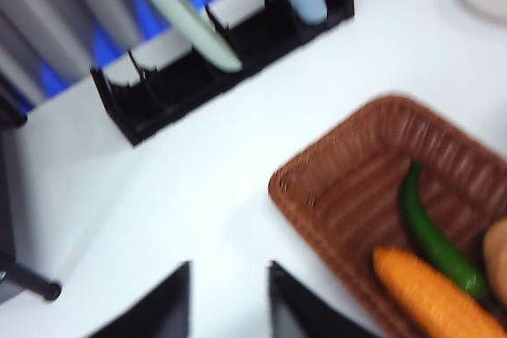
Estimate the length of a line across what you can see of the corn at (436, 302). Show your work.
True span ≈ 4.8 cm
Opposite edges: (417, 324), (453, 284)
Span in the image = √((453 - 417)² + (324 - 284)²) = 54 px
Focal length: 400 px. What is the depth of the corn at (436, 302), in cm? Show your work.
Distance from the camera = focal length · true span / span in the image = 400 · 4.8 / 54 = 35.6 cm
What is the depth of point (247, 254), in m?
0.492
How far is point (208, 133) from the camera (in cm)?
61.6
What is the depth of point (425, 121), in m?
0.450
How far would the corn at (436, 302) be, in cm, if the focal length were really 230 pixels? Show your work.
Distance from the camera = focal length · true span / span in the image = 230 · 4.8 / 54 = 20.4 cm
